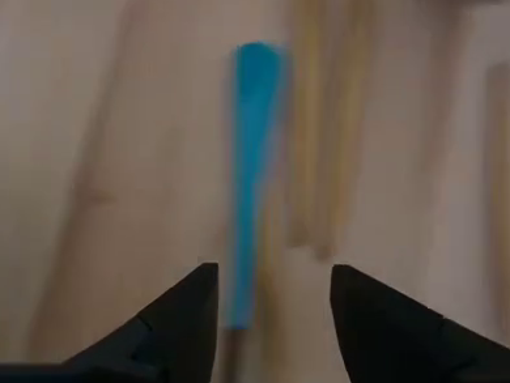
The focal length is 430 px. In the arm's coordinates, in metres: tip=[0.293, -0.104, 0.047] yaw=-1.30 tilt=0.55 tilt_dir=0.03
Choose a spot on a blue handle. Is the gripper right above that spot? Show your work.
Blue handle: at (255, 93)
Where the gripper would land: (250, 288)
Gap right in the image ≈ 0.001 m
Gap up in the image ≈ 0.075 m
Image right, in the arm's axes = (cos(yaw), sin(yaw)) = (cos(-1.30), sin(-1.30)) = (0.267, -0.964)
Image up, in the arm's axes = (-sin(yaw), cos(yaw)) = (0.964, 0.267)
Move = gap right × image right + gap up × image up = 0.001 × (0.267, -0.964) + 0.075 × (0.964, 0.267) = (0.073, 0.019) m
Target = tip + move = (0.293, -0.104) + (0.073, 0.019) = (0.366, -0.085) m
Distance to move = √(0.073² + 0.019²) = 0.075 m
Lined up (within 0.02 m)? 0.075 ≥ 0.02, so no
